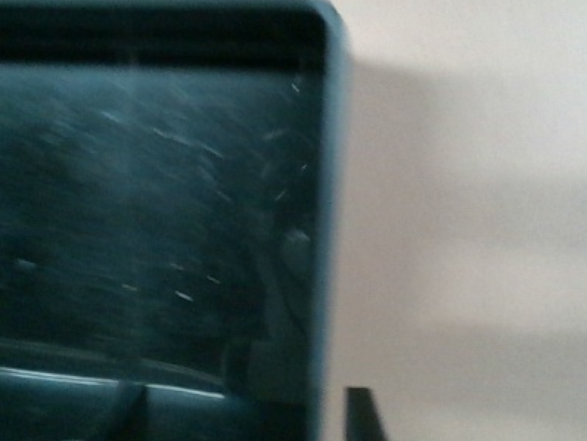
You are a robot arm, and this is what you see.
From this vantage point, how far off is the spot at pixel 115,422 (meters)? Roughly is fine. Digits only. 0.13
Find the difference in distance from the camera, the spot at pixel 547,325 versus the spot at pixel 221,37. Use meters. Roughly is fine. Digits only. 0.03
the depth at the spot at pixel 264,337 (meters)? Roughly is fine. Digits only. 0.27
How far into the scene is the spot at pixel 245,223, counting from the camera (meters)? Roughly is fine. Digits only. 0.26
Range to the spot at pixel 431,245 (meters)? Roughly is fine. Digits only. 0.26
